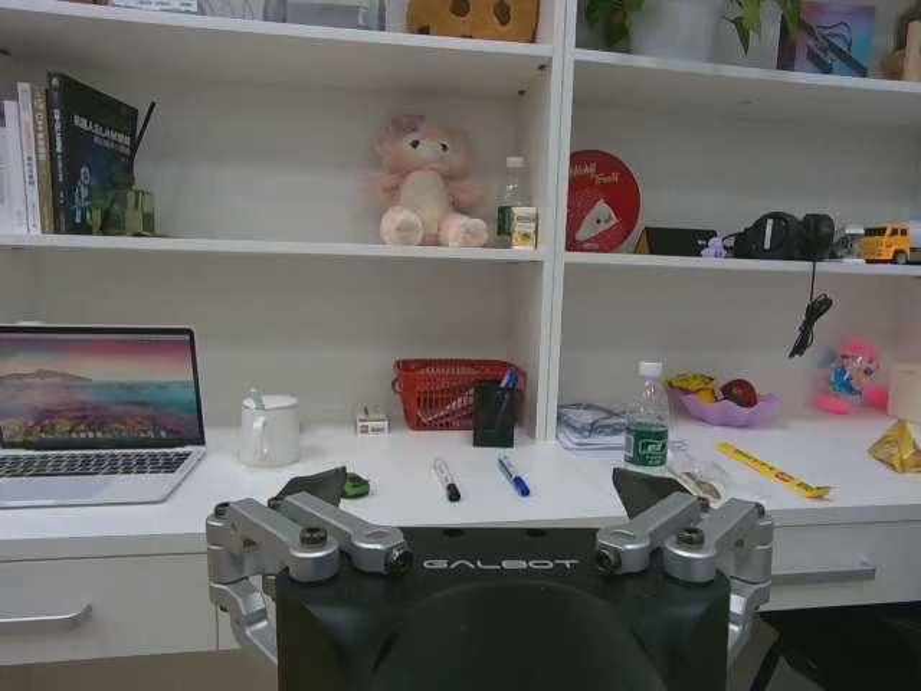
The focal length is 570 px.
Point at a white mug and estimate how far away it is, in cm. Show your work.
Pixel: (269, 428)
Endpoints: (269, 395), (269, 467)
Apparent span = 467 − 395 = 72 px
True span ≈ 11.1 cm
Depth = focal length × true span ÷ apparent span = 570 × 11.1 ÷ 72 = 87.9 cm
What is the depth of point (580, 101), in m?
1.167
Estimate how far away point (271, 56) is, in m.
0.970
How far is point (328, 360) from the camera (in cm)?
119.6
